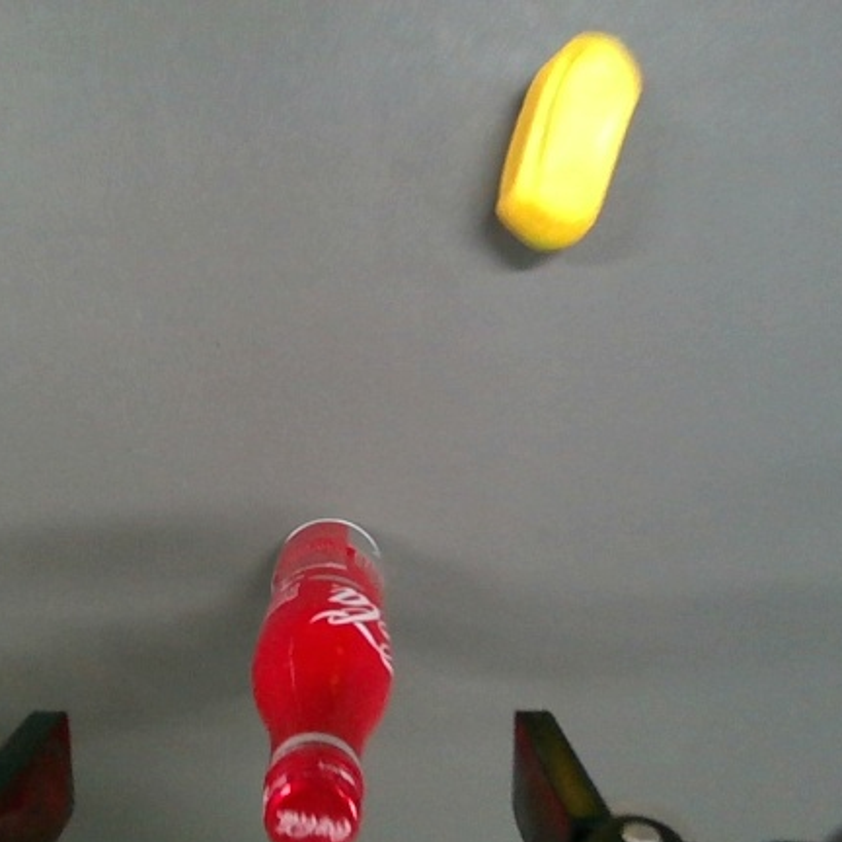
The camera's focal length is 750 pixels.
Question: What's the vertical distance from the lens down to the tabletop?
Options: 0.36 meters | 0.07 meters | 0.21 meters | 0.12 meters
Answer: 0.36 meters

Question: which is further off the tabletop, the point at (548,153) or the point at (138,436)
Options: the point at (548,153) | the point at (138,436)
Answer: the point at (548,153)

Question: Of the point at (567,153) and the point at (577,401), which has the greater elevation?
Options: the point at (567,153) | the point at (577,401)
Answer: the point at (567,153)

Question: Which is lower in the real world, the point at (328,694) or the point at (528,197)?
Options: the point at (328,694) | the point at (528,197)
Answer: the point at (528,197)

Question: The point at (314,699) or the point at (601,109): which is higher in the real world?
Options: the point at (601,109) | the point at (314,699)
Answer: the point at (314,699)

